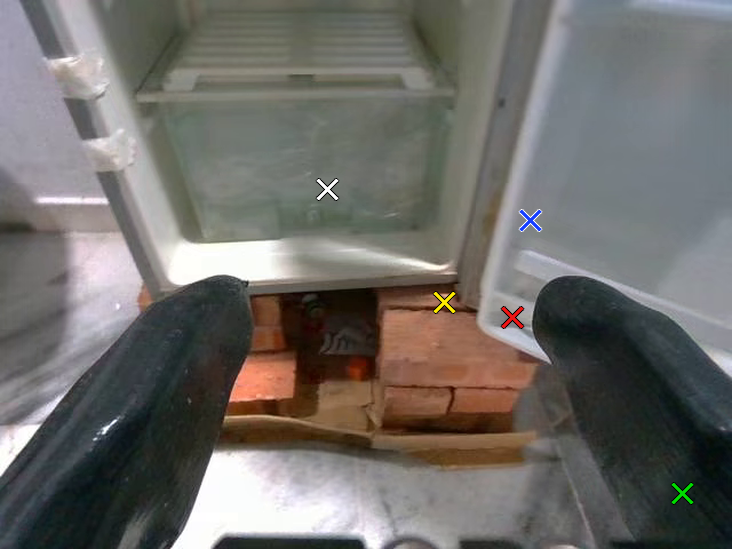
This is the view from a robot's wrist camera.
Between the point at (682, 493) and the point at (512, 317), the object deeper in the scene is the point at (512, 317).
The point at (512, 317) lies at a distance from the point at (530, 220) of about 12 cm.
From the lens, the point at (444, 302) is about 69 cm away.
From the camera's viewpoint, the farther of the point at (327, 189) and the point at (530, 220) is the point at (327, 189).
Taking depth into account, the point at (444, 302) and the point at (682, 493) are 63 cm apart.
